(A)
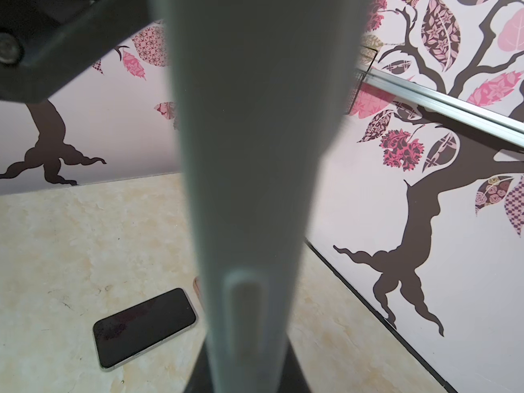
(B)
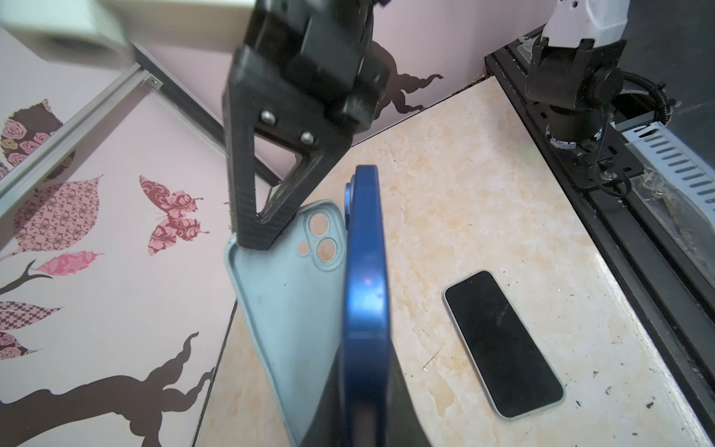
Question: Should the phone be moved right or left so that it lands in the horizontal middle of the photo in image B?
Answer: left

